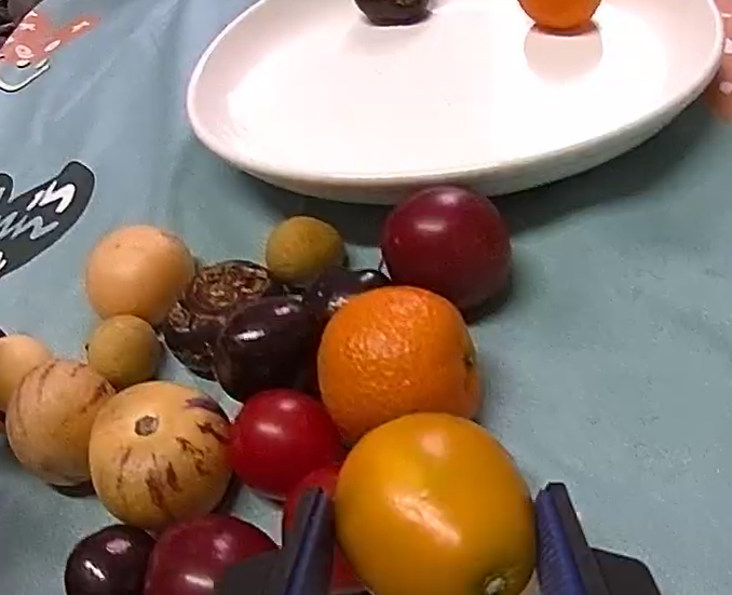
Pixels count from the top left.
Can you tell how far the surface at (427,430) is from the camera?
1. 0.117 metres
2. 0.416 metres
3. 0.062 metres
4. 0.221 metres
1
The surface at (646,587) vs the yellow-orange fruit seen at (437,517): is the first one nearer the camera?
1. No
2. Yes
2
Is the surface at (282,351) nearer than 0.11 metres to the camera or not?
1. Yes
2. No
2
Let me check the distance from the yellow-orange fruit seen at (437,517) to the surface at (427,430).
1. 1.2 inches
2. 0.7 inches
2
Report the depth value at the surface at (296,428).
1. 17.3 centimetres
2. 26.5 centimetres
1
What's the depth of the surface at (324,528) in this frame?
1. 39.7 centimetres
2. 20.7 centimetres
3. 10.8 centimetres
3
